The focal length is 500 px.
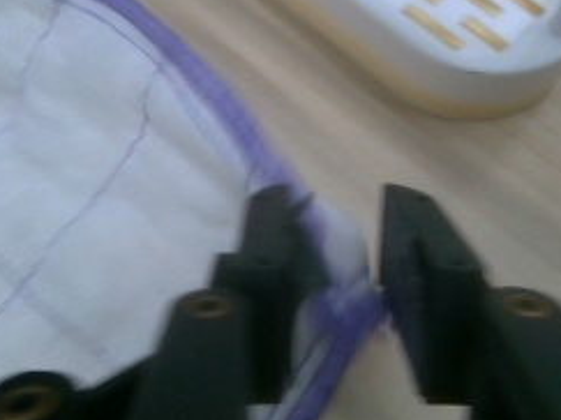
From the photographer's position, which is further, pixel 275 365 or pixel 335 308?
pixel 335 308

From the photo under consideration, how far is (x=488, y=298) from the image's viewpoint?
0.070 meters

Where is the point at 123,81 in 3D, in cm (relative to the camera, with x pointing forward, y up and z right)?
(16.0, 4.1, -5.0)

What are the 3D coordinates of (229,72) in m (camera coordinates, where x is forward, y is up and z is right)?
(0.163, 0.045, -0.016)

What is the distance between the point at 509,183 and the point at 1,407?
13.3 cm

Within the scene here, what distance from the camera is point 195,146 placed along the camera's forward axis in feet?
0.469

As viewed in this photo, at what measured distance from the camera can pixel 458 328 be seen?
0.075 m

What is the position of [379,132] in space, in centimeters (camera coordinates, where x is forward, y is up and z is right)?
(15.2, 2.4, 3.0)

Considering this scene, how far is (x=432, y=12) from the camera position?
15.0cm

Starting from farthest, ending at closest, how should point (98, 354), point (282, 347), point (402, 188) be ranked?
1. point (98, 354)
2. point (402, 188)
3. point (282, 347)

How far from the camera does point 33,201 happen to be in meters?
0.152

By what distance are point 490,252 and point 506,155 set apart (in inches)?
1.21

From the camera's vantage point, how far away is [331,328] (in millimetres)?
105

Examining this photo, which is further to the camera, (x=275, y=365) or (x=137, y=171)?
(x=137, y=171)

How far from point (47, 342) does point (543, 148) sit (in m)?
0.151

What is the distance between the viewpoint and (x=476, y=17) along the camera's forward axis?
14.9 centimetres

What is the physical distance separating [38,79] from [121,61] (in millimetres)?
28

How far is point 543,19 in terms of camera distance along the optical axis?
0.429ft

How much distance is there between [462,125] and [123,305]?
0.367 ft

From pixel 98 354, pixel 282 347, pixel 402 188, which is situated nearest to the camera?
pixel 282 347

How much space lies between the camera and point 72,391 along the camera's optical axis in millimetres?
59

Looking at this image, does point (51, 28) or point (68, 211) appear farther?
point (51, 28)
